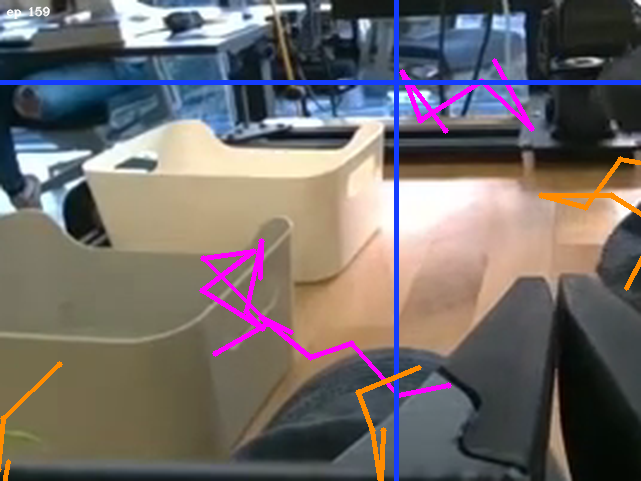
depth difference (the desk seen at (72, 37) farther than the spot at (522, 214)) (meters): 1.75
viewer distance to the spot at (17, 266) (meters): 0.52
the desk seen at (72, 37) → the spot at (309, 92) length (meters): 0.73
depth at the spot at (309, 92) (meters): 2.66
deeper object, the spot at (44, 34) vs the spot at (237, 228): spot at (44, 34)
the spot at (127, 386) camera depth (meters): 0.36
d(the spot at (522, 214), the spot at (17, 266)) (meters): 0.37
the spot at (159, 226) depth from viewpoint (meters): 0.58
